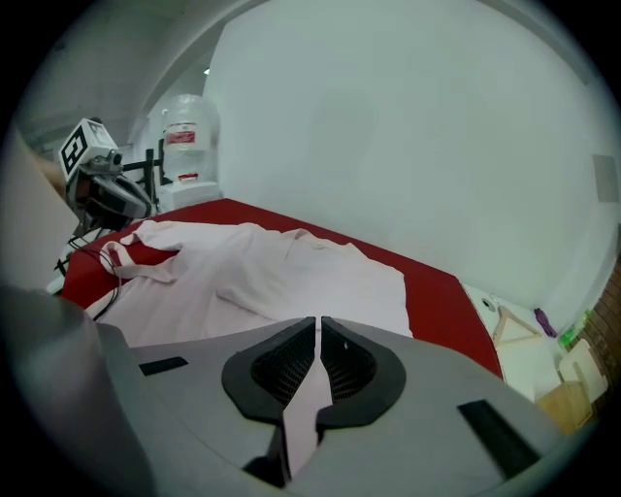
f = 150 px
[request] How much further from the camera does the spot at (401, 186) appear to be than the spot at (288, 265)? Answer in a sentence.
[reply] That's about 9.3 cm.
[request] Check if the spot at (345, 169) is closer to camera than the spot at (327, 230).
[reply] Yep.
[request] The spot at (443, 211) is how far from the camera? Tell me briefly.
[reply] 38.6 cm, roughly.
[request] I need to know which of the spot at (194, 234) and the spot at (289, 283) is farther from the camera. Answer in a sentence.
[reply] The spot at (194, 234) is farther.
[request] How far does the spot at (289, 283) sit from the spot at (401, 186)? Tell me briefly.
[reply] ~44.7 cm
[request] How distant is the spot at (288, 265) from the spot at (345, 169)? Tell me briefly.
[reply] ~38.2 cm
